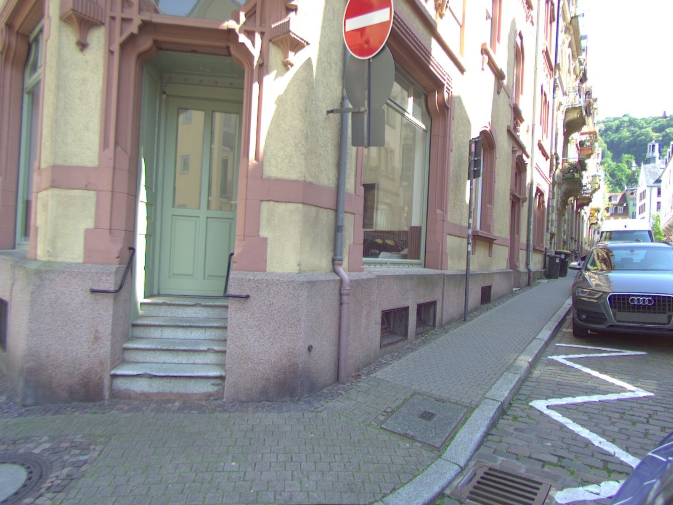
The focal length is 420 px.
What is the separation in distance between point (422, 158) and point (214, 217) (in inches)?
160

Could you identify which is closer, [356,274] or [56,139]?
[56,139]

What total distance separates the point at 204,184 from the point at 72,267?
166 centimetres

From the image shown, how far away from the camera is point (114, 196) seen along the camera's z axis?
3.70 meters

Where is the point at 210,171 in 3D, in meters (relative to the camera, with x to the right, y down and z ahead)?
(-1.47, -0.91, 4.83)

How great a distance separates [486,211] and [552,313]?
2619mm

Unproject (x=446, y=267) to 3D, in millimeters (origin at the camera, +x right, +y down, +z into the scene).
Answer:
(1905, 237, 7249)

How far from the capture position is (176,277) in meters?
4.71

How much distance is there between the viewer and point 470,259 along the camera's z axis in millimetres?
8408

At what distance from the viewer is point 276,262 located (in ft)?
12.8

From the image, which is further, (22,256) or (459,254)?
(459,254)

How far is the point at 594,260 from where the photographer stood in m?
9.14

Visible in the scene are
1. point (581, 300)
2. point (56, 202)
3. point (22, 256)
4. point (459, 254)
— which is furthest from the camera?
point (459, 254)

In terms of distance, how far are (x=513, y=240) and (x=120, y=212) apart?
1178 centimetres

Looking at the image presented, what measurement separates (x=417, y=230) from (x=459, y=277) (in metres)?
1.09

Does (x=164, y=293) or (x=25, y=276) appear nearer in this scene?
(x=25, y=276)

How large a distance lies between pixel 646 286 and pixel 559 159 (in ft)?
52.3

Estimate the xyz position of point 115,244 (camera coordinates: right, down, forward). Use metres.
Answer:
(-1.96, -0.07, 3.66)

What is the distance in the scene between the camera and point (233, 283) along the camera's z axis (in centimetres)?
358

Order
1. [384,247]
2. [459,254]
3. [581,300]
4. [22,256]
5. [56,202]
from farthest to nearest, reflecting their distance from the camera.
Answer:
[384,247]
[459,254]
[581,300]
[22,256]
[56,202]

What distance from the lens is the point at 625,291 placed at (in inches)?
245

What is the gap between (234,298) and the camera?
12.1 feet

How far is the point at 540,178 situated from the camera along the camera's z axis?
51.2ft
